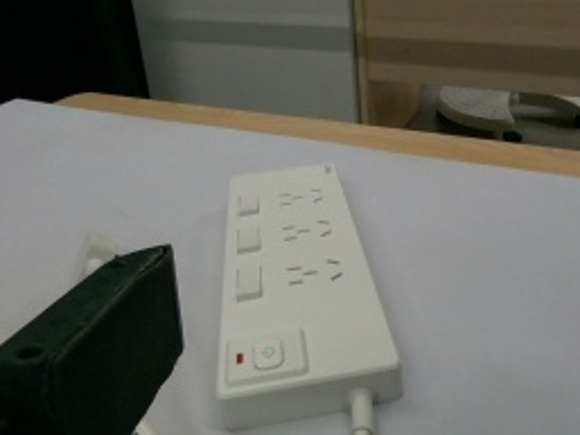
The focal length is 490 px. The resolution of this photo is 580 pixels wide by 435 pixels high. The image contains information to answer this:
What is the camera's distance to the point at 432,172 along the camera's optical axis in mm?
414

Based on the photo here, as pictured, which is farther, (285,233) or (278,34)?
(278,34)

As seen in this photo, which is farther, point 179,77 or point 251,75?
point 179,77

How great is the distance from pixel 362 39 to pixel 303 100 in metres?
0.275

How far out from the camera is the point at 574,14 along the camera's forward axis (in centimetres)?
116.9

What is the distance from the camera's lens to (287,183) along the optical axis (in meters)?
0.375

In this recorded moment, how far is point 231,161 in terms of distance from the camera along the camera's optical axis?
1.578 feet

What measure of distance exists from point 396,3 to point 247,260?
128.1 centimetres

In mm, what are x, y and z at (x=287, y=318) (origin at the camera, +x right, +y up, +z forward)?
(-1, -53, 255)

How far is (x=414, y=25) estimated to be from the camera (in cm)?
137.5

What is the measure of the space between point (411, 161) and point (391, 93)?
135.7cm

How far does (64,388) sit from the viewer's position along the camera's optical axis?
64 millimetres

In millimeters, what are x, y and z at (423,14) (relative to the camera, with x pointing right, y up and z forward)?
(374, 569, 1350)

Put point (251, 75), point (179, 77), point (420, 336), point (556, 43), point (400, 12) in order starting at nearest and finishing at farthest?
point (420, 336) → point (556, 43) → point (400, 12) → point (251, 75) → point (179, 77)

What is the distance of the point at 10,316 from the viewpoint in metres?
0.327

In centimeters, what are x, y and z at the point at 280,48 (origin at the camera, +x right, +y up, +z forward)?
(-2.3, 52.5, 155.5)

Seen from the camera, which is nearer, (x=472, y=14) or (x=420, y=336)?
(x=420, y=336)

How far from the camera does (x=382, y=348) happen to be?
9.01 inches

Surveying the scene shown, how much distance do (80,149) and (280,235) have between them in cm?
32.1

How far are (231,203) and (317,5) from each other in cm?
124.0

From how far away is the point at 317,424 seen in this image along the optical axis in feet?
0.745

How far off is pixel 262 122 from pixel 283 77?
1.055m

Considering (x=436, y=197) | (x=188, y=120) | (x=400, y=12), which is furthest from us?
(x=400, y=12)
